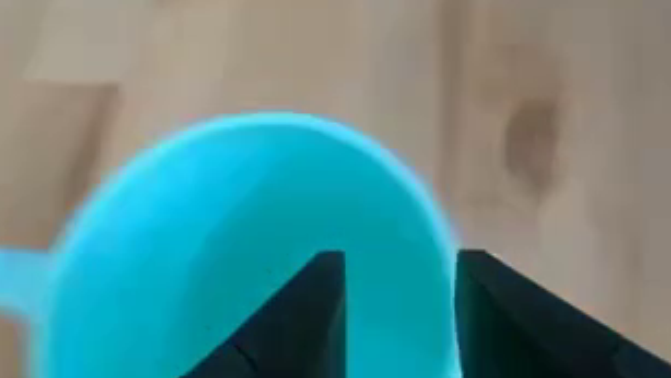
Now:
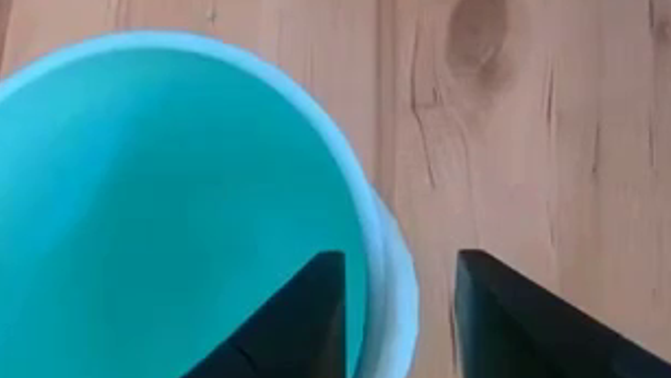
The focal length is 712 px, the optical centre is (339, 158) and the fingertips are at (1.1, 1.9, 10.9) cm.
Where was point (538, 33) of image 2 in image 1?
[584, 146]
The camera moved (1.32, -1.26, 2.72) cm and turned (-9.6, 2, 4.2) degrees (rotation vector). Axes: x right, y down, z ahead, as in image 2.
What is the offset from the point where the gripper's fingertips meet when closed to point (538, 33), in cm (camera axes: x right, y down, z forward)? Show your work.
In image 1: (584, 146)
Lens distortion: small
Without the rotation = (584, 146) rotated by (9.6, -2, -4.2) degrees = (555, 9)
Shift in y = 9 − 33 = -24 px
Pixels from centre = 9 − 158 = -149 px
Depth = (focal length × move down − pixels from centre × move ahead) / shift = (712 × (-1.26) − (-149) × 2.72) / (-24) = (-897.12 − (-405.28)) / (-24) = -491.84 / (-24) = 20.5 cm
Right of the camera = (x − centre x) × depth / focal length = (538 − 339) × 20.5 / 712 = 5.7 cm
Down from the camera = (y − centre y) × depth / focal length = (33 − 158) × 20.5 / 712 = -3.6 cm
From the fingertips = (right, down, depth) − fingertips = (5.7, -3.6, 20.5) − (1.1, 1.9, 10.9) = (4.6, -5.5, 9.6) cm
Between the fingers? no
